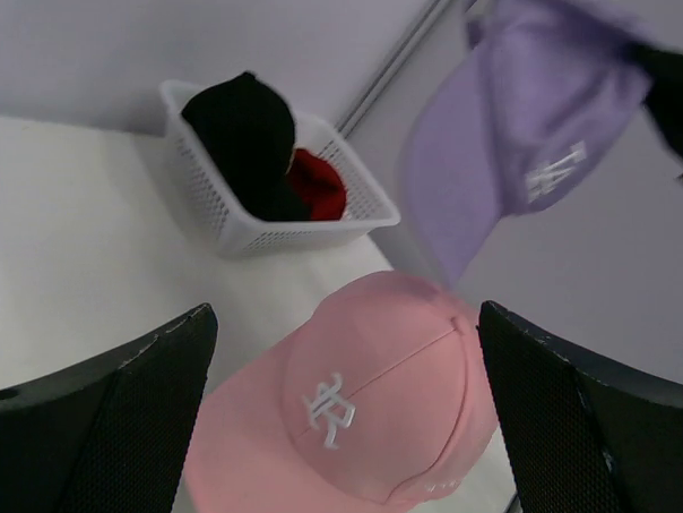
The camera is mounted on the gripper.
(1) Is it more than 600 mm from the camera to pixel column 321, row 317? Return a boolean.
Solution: false
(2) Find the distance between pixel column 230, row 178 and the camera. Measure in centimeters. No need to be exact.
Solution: Roughly 54 cm.
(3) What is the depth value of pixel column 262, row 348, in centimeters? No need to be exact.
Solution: Maybe 51 cm.
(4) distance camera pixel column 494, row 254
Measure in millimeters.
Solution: Approximately 800 mm.
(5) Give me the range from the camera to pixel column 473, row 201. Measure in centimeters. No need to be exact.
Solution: That's 29 cm.
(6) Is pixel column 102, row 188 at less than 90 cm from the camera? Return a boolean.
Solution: true
